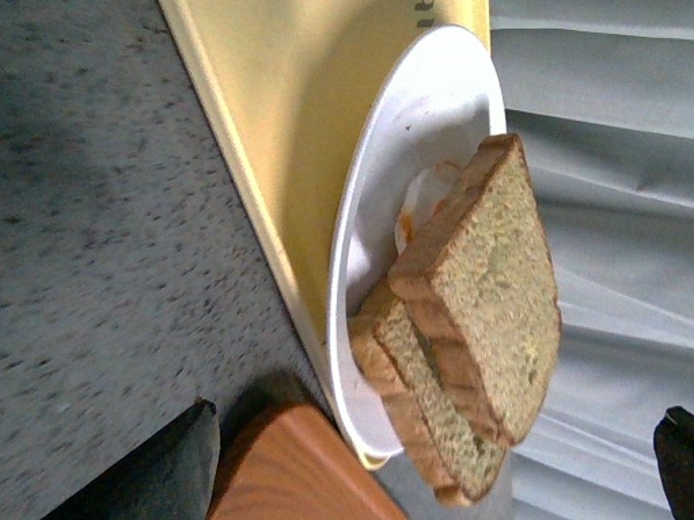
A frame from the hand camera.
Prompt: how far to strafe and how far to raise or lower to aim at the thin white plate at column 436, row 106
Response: right: 18 millimetres, up: 22 millimetres

